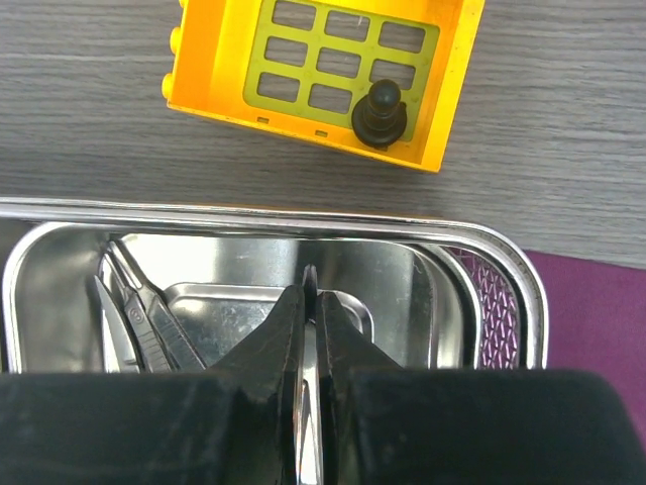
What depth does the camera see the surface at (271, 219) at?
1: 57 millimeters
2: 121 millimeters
2
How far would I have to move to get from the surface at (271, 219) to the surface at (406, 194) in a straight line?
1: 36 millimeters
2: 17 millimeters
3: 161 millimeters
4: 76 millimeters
4
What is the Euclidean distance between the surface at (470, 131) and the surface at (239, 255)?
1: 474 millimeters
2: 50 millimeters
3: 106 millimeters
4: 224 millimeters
3
